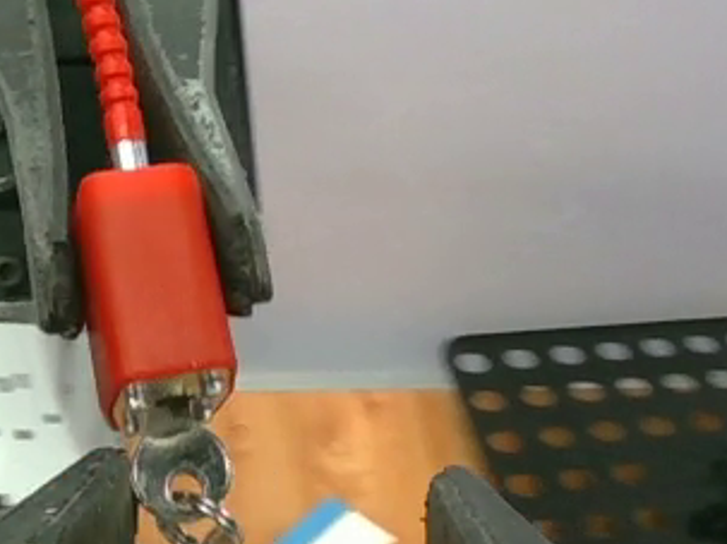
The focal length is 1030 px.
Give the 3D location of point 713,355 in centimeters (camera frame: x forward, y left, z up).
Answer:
(90.2, -30.3, -7.4)

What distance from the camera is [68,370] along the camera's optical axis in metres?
0.559

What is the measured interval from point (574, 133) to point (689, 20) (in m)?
0.117

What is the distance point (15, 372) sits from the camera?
55.2cm

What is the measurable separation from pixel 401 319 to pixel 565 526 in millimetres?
260

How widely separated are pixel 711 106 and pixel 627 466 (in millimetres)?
295

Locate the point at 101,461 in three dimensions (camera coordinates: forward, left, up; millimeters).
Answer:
(134, 35, -25)

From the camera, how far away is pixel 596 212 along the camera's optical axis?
891 millimetres

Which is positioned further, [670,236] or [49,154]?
[670,236]

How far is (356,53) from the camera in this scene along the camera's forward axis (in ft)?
2.515

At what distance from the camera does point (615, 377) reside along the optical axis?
864mm

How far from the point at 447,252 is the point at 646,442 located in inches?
8.95

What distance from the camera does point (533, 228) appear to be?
89.2cm

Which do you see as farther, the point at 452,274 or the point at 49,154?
the point at 452,274

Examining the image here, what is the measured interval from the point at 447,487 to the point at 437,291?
0.795 m

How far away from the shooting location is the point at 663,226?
912mm

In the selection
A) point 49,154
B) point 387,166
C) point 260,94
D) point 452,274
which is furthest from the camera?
point 452,274

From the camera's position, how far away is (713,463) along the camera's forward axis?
0.807 m

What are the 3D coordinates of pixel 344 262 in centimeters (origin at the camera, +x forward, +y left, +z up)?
(88.1, 1.7, 0.7)

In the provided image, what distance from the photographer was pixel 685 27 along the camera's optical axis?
2.617ft

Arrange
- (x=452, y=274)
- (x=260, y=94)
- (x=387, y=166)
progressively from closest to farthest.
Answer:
(x=260, y=94)
(x=387, y=166)
(x=452, y=274)

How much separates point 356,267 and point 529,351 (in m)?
0.163
